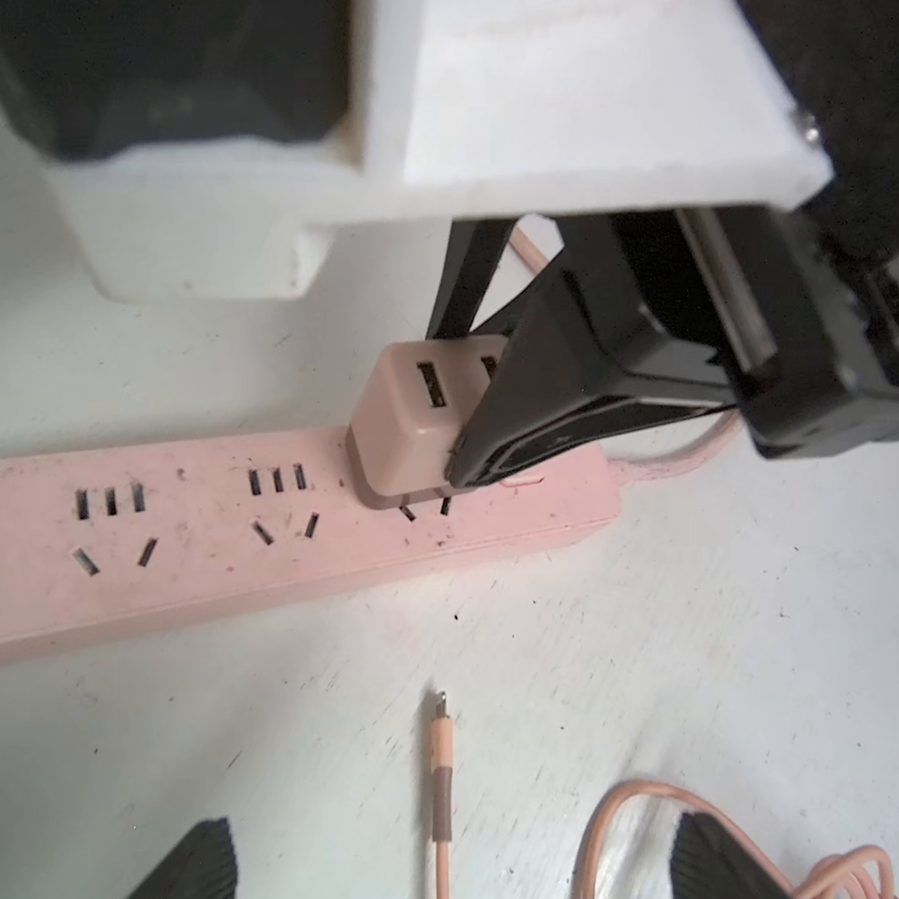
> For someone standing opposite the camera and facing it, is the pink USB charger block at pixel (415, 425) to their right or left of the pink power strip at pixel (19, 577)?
left
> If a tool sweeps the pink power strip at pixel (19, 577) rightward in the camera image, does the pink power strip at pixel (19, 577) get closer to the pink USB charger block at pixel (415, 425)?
yes
